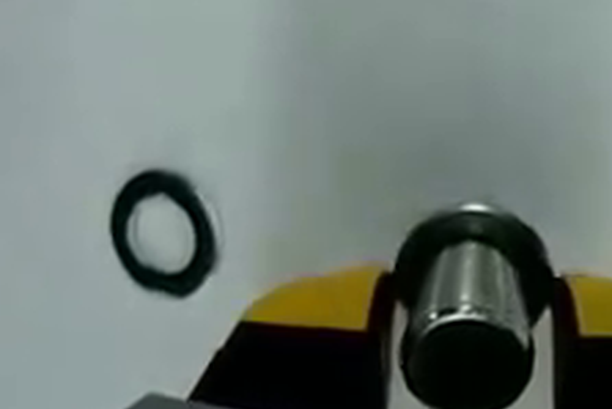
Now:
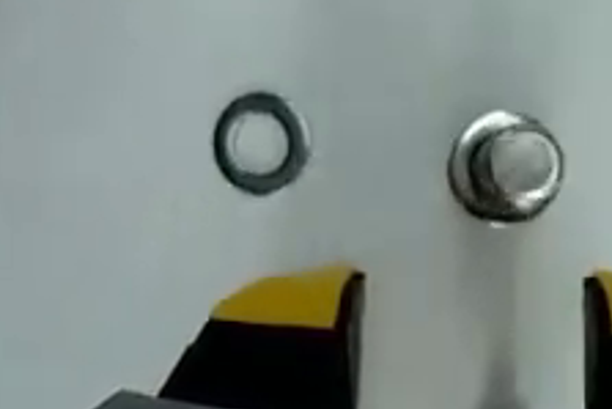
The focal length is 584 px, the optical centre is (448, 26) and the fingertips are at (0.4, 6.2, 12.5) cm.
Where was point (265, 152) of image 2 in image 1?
[171, 245]
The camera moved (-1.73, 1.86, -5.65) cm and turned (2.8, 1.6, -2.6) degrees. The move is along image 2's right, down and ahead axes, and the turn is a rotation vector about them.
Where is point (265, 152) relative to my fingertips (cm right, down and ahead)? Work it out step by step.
Match in image 1: (171, 245)
Lens distortion: too large to triangulate
Estimated depth ~ 18.9 cm
Right of the camera ~ -6.2 cm
Down from the camera ~ 4.3 cm
From the fingertips = (right, down, depth) - fingertips = (-6.2, 4.3, 18.9) - (0.4, 6.2, 12.5) = (-6.6, -1.9, 6.4) cm
Between the fingers? no
